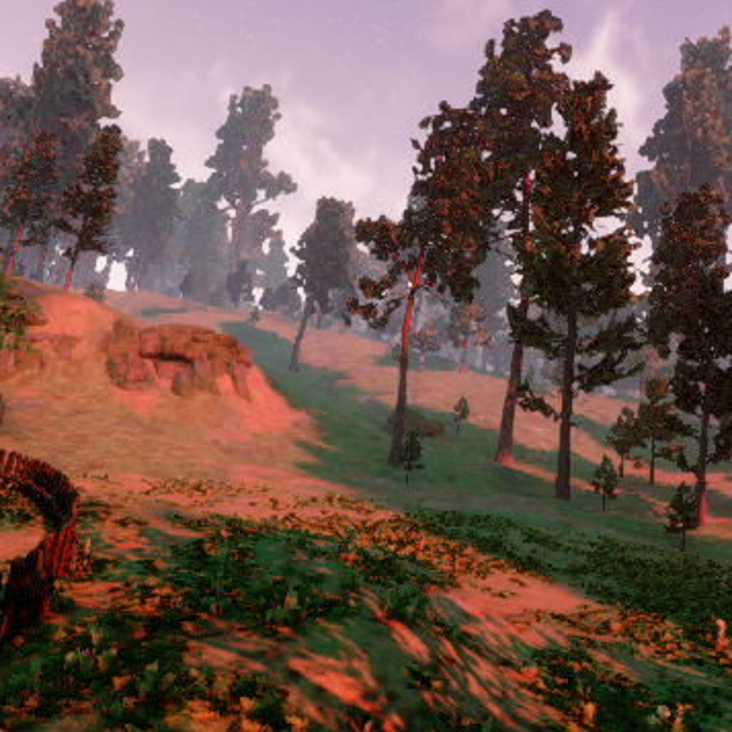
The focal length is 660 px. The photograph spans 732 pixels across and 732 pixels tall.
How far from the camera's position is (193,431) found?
4952 centimetres

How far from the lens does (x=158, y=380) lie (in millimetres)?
56581

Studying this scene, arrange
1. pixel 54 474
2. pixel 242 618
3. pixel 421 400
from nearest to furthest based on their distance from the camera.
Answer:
pixel 242 618 → pixel 54 474 → pixel 421 400

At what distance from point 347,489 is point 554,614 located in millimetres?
24293

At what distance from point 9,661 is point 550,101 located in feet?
194

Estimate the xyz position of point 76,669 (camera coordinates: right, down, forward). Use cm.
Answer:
(-362, 382, 938)

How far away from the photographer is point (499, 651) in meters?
14.0

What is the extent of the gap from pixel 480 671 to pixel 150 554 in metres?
7.72

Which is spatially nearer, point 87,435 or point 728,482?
point 87,435

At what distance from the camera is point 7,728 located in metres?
8.00

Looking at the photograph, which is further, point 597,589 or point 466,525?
point 466,525

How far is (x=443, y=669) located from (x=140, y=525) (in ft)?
31.1

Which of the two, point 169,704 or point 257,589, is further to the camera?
point 257,589

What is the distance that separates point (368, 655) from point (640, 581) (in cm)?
1781

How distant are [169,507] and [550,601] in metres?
11.6

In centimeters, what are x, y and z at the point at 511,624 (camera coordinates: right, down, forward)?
(366, 622, 1648)

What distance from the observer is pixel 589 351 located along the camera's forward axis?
1852 inches

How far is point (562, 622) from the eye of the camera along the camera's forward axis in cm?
1745

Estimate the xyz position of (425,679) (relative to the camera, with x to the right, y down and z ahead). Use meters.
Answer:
(1.00, 4.79, 10.69)

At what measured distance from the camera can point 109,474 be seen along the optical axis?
3732 centimetres

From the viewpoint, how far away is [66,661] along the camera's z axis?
364 inches

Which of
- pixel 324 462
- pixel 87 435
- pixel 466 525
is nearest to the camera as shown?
pixel 466 525

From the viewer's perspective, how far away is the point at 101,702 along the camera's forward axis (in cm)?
859
